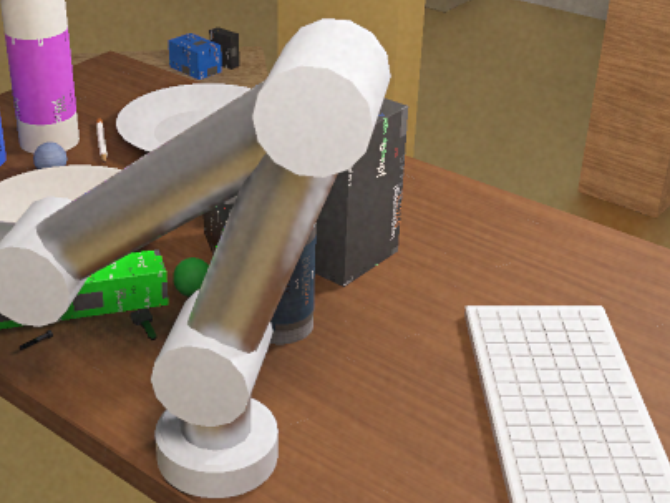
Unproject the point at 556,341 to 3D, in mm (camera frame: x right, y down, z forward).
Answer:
(200, 81, 1038)

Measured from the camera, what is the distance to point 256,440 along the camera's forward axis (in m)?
0.88

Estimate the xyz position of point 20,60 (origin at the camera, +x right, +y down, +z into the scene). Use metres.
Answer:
(-0.373, -0.228, 1.304)

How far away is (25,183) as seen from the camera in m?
1.26

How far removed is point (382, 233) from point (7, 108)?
613 millimetres

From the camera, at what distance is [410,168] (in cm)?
135.6

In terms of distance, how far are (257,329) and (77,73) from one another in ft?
2.92

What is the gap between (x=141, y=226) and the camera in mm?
804

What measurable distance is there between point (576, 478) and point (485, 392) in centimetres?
12.7

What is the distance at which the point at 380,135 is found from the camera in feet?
3.56

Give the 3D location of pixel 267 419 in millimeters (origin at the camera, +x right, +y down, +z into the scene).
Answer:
(-54, 136, 902)

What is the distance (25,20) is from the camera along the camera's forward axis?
4.185 ft

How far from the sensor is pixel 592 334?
3.441 feet

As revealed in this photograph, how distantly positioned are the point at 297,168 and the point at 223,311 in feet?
0.46

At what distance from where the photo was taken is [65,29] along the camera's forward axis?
4.315 feet

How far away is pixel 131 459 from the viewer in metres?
0.91
